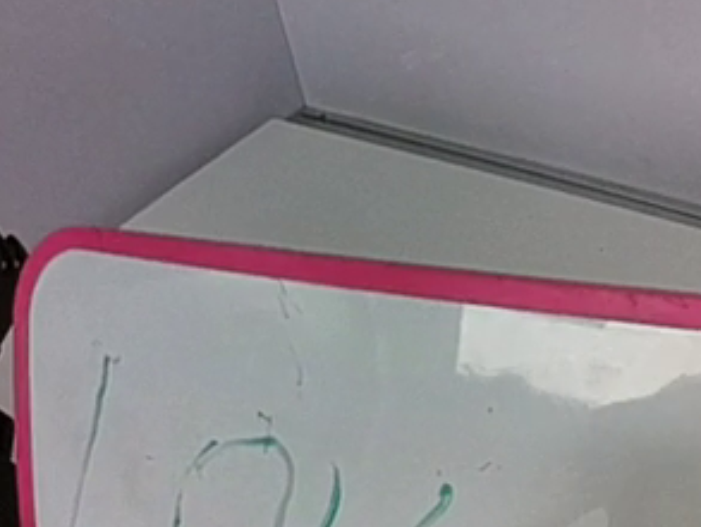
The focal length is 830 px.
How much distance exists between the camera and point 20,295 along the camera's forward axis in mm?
207

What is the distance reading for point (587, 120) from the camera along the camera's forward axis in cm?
59.7

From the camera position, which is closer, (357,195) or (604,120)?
(604,120)

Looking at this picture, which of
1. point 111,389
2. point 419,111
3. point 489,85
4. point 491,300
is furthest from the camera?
point 419,111

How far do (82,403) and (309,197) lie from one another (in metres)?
0.486

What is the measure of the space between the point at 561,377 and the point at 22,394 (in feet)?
0.477

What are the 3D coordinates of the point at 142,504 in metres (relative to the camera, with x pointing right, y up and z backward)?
(-0.051, -0.058, -0.189)

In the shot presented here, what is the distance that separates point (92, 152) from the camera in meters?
0.694

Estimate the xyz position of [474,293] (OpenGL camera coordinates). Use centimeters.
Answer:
(2.2, -0.5, -14.5)

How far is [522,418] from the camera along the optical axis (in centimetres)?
14.1

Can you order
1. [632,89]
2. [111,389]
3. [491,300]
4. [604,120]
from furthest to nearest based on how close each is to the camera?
[604,120] → [632,89] → [111,389] → [491,300]

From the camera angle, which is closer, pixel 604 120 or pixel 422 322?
pixel 422 322

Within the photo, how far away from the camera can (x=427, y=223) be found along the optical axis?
60.6 centimetres

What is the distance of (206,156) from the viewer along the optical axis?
2.559 feet

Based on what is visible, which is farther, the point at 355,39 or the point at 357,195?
the point at 355,39

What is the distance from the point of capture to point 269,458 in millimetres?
169

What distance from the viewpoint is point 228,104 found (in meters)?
0.782

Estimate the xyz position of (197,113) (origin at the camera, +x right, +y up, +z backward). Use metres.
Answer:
(-0.145, 0.139, -0.759)

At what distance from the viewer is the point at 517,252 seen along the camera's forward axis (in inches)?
21.66

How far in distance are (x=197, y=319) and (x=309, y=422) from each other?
3.4 centimetres

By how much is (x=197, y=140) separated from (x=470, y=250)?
32.3 centimetres

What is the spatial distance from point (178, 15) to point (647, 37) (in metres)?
0.414
